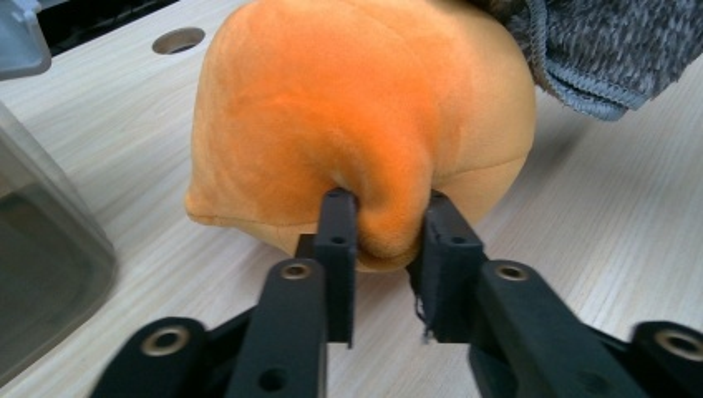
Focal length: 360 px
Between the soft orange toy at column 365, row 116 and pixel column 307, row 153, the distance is 18 millimetres.
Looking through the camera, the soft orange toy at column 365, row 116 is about 87 millimetres away.
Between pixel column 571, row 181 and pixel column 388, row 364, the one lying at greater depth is pixel column 571, row 181.
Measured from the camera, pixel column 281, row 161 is 98 millimetres away.
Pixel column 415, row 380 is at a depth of 139 millimetres.
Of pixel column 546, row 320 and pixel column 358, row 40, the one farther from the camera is pixel column 358, row 40.
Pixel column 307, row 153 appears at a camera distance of 94 millimetres.
